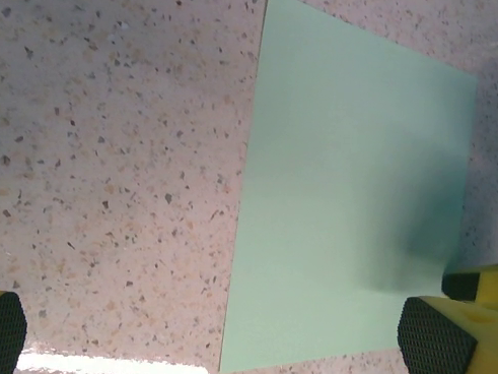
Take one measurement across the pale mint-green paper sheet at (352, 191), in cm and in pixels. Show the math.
True span ~ 18.9 cm
Opposite edges: (332, 355), (372, 35)
Apparent span = sqrt((372 - 332)**2 + (355 - 35)**2) = 322 px
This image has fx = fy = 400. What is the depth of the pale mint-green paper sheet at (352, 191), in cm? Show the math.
Distance from the camera = focal length * true span / apparent span = 400 * 18.9 / 322 = 23.5 cm
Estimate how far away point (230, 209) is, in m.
0.191
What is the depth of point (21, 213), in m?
0.148
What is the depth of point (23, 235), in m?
0.149
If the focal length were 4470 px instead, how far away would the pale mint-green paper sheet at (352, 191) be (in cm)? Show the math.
Distance from the camera = focal length * true span / apparent span = 4470 * 18.9 / 322 = 262.4 cm
